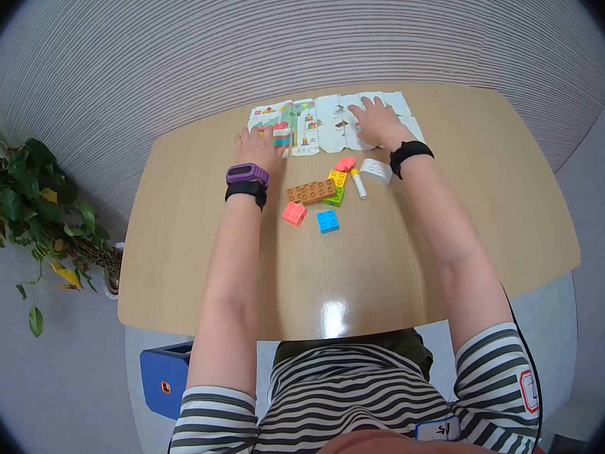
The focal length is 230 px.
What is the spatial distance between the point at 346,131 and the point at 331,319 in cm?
38.4

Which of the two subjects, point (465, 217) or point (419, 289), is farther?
point (419, 289)

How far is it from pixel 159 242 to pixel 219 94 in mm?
426

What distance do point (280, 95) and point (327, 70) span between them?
0.146m

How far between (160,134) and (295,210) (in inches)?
23.36

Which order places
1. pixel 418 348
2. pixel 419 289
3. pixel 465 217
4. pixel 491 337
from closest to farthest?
1. pixel 491 337
2. pixel 465 217
3. pixel 419 289
4. pixel 418 348

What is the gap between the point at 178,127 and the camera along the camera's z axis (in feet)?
2.059

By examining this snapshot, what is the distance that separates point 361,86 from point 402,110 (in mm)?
146

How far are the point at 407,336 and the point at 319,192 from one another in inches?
13.14

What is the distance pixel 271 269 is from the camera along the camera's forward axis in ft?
1.298

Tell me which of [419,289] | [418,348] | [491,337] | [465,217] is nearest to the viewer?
[491,337]

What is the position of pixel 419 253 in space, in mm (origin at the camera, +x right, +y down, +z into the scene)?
(197, 45, 357)

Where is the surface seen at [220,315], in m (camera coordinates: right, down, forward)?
(-0.087, 0.094, 0.226)

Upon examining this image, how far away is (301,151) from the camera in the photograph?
47.7cm

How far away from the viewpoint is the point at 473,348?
154 mm

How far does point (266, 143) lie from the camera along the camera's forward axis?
15.65 inches

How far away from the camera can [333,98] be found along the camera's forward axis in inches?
20.66

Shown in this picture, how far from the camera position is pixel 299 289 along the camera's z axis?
0.372 m

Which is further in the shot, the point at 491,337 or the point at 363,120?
the point at 363,120

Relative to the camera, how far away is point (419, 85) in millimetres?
499

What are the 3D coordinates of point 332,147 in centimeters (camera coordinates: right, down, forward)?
(6.3, -16.6, 46.7)

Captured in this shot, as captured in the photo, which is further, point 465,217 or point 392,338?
point 392,338

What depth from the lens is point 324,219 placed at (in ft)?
1.276
